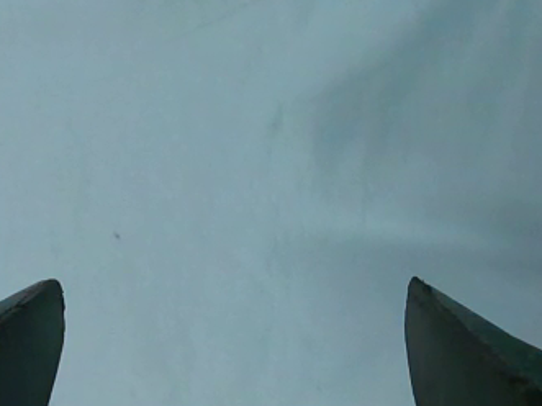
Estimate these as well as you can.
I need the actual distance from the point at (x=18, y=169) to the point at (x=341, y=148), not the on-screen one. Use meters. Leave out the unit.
0.138
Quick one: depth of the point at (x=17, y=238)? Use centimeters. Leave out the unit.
27.6
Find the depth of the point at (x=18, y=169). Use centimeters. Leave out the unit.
26.8
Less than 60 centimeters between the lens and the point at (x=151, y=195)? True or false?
True
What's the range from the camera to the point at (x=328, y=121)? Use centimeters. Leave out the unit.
22.3
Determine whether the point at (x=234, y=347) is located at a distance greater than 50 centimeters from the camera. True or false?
False
